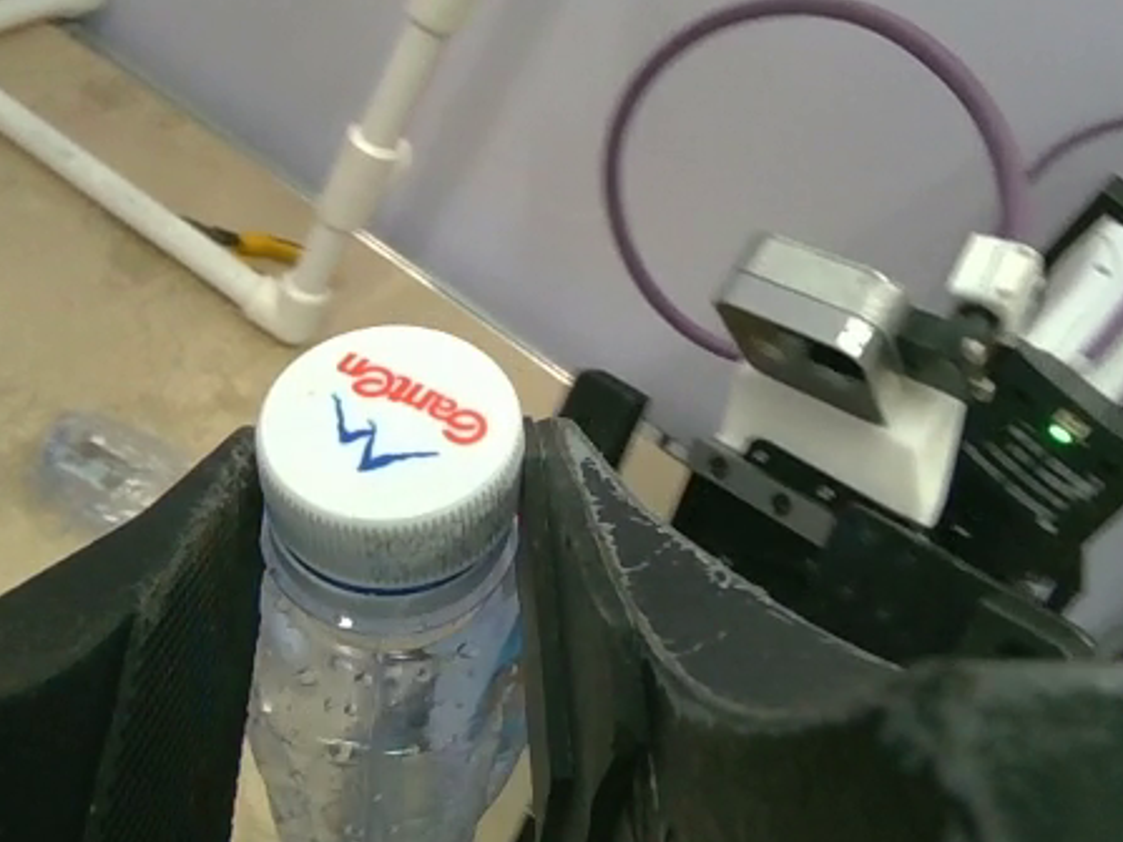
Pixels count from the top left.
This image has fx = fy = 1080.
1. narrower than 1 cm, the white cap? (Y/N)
N
